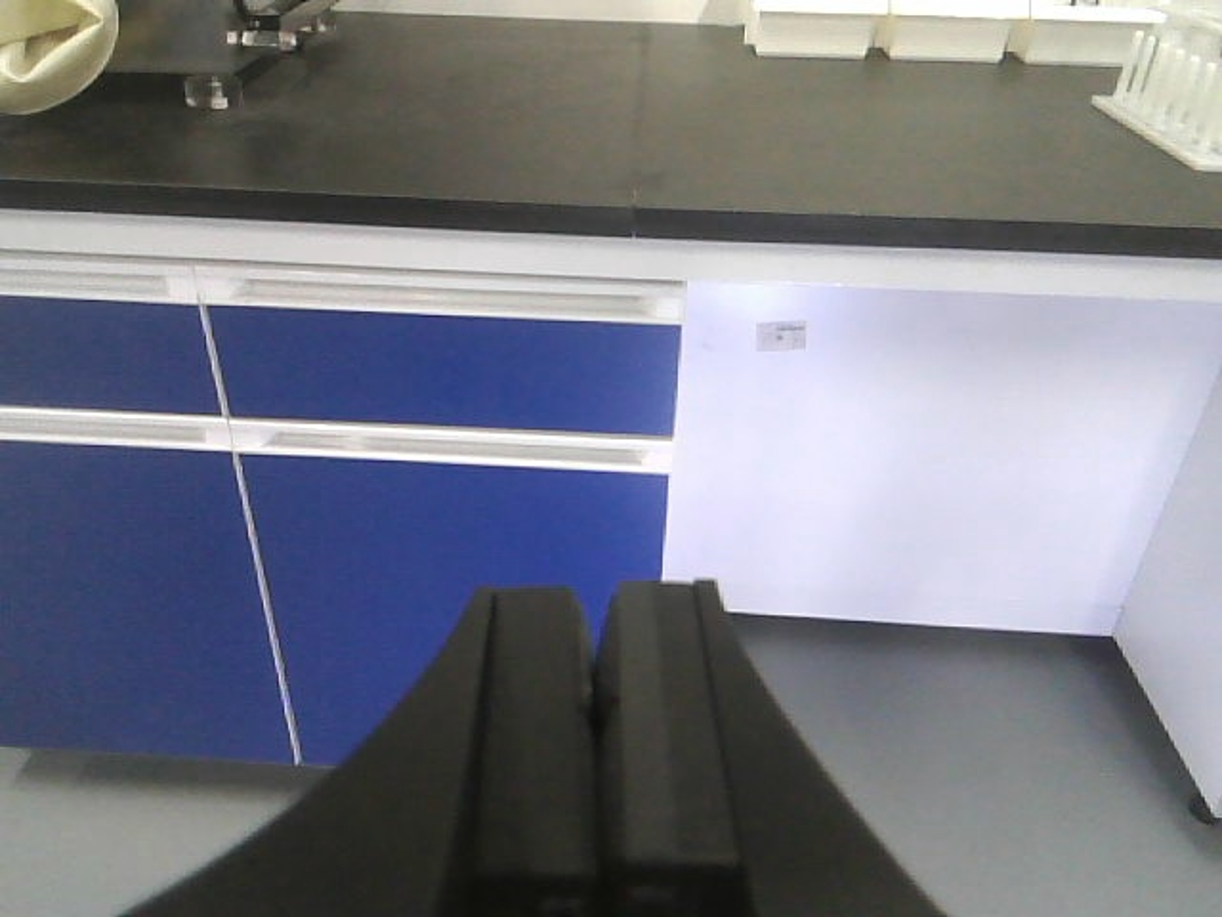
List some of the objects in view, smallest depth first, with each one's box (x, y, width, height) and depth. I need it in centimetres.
1. black metal device: [128, 583, 813, 334]; 8.2 cm
2. blue drawer cabinet: [212, 308, 468, 128]; 79.5 cm
3. blue drawer cabinet: [0, 296, 218, 117]; 80.3 cm
4. black metal device: [107, 0, 231, 109]; 84.8 cm
5. blue drawer cabinet: [246, 457, 420, 307]; 89.7 cm
6. blue drawer cabinet: [0, 443, 290, 317]; 95.0 cm
7. white plastic container: [1010, 0, 155, 65]; 107.5 cm

